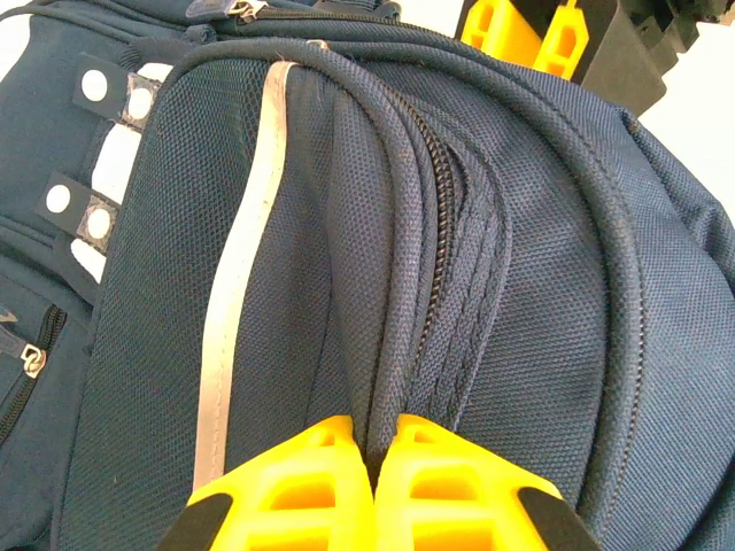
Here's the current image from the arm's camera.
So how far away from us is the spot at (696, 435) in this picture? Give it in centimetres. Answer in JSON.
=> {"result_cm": 9.4}
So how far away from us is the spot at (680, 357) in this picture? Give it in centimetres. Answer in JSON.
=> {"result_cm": 9.1}
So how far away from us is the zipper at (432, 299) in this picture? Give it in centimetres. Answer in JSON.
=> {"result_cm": 8.5}
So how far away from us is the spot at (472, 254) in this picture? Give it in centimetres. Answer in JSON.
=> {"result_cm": 8.6}
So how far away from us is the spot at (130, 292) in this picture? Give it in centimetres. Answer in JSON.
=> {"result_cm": 13.0}
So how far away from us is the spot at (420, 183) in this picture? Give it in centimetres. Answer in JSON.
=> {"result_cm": 8.4}
